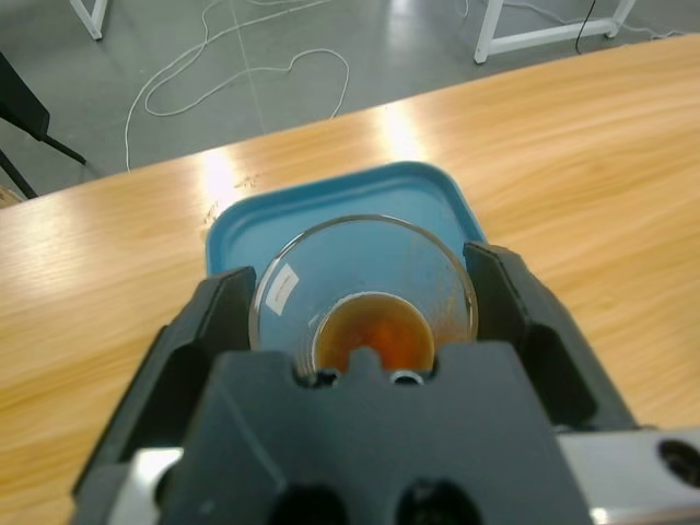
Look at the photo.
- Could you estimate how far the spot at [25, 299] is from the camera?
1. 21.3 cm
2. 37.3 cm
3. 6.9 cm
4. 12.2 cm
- 1. 21.3 cm
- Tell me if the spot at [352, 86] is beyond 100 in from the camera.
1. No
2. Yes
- 1. No
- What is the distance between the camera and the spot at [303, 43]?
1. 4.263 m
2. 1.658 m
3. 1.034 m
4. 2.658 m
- 2. 1.658 m
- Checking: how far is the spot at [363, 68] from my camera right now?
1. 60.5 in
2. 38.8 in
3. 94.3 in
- 1. 60.5 in
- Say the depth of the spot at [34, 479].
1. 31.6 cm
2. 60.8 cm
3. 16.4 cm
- 3. 16.4 cm
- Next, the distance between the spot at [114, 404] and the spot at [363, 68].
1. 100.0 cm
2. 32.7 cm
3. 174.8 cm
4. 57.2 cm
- 3. 174.8 cm
